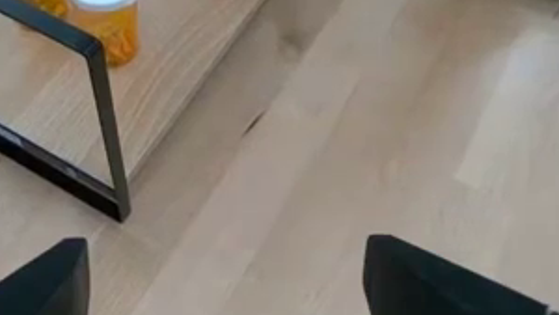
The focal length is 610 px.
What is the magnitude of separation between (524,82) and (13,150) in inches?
15.90

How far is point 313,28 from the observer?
1.705 feet

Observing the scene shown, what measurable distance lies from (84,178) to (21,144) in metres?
0.054

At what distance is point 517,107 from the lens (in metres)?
0.508

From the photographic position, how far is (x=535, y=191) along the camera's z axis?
1.544 ft

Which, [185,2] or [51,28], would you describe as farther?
[185,2]

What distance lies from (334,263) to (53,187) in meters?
0.202

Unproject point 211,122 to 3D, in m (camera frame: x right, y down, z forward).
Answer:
(-0.053, -0.027, 0.457)

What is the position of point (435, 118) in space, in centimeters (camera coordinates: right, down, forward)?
(11.7, -3.0, 49.1)

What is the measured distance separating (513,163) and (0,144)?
37.9cm

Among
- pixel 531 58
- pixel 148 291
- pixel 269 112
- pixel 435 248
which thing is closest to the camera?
pixel 148 291

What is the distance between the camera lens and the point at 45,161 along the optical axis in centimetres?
38.7

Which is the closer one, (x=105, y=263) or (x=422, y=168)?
(x=105, y=263)

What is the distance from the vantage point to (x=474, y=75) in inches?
20.44

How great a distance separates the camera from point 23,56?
0.405 metres

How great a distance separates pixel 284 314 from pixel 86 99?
0.633 feet

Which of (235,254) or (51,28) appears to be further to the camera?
(235,254)

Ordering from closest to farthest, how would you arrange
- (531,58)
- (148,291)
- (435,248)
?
1. (148,291)
2. (435,248)
3. (531,58)

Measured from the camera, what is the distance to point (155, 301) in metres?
0.381

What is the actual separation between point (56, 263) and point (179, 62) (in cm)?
34.9

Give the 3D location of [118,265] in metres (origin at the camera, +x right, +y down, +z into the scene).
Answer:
(-0.107, 0.072, 0.388)

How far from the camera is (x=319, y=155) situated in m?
0.457

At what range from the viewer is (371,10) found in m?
0.540
